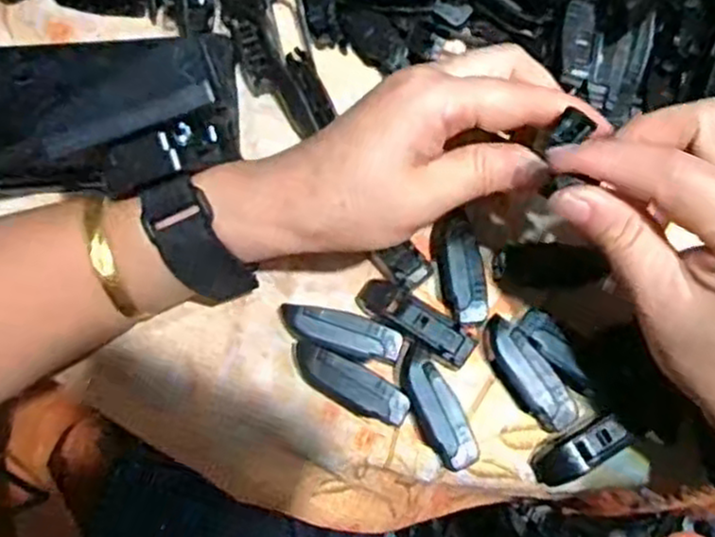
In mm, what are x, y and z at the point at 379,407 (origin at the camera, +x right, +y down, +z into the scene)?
(10, 60, 321)

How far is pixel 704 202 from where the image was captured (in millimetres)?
226

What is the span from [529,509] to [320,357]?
0.826 metres

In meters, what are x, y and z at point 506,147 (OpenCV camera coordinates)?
(0.055, -0.045, 0.277)

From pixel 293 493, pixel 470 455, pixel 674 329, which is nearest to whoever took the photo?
pixel 674 329

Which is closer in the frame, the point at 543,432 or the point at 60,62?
the point at 543,432

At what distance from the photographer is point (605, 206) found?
24.8cm

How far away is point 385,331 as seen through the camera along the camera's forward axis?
327mm

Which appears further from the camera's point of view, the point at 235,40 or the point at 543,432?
the point at 235,40

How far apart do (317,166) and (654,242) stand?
0.393 feet

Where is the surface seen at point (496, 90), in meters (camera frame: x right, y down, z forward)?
(0.050, -0.064, 0.270)

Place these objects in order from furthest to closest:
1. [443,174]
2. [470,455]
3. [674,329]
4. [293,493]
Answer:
[293,493] > [470,455] > [443,174] > [674,329]

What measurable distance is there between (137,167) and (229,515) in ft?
0.901

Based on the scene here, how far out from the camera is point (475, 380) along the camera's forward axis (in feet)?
1.105

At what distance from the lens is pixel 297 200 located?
27.5 centimetres

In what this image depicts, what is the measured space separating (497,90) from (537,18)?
117mm

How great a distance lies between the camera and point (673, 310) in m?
0.239

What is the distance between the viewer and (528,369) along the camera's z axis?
0.324 metres

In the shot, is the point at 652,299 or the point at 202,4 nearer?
the point at 652,299

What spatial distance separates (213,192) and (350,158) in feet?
0.184

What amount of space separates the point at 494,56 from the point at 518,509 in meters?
0.885

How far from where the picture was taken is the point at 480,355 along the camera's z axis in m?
0.339

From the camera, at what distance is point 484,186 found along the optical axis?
283mm
